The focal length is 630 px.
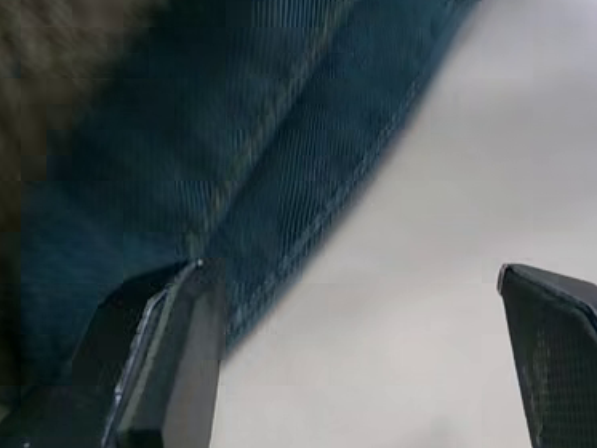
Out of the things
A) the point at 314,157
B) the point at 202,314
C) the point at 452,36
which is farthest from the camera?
the point at 452,36

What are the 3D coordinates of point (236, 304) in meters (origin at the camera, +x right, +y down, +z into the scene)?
(-0.012, 0.015, 0.117)

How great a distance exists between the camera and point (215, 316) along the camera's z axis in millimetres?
83

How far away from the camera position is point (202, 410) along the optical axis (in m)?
0.075

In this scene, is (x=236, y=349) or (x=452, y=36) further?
(x=452, y=36)

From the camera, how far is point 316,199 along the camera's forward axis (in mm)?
137

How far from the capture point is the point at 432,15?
0.662ft

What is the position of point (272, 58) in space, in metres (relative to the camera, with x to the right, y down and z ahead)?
(-0.005, -0.035, 0.137)

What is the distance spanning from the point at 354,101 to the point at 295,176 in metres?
0.033

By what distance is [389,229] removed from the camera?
145 mm

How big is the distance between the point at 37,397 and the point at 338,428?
6.4 centimetres

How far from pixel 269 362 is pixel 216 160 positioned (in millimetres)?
40

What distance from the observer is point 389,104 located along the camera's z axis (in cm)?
16.6

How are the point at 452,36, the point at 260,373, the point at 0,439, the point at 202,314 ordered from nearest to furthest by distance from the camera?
the point at 0,439 < the point at 202,314 < the point at 260,373 < the point at 452,36

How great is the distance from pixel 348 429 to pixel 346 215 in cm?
4.9

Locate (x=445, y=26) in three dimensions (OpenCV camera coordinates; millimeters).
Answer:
(47, -63, 202)

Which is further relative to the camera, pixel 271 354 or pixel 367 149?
pixel 367 149

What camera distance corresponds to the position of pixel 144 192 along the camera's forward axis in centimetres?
11.3

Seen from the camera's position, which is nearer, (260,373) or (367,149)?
(260,373)

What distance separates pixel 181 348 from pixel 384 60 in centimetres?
13.0

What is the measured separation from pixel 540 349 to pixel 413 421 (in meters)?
0.043

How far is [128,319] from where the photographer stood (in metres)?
0.069

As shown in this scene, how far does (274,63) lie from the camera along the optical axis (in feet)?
0.448
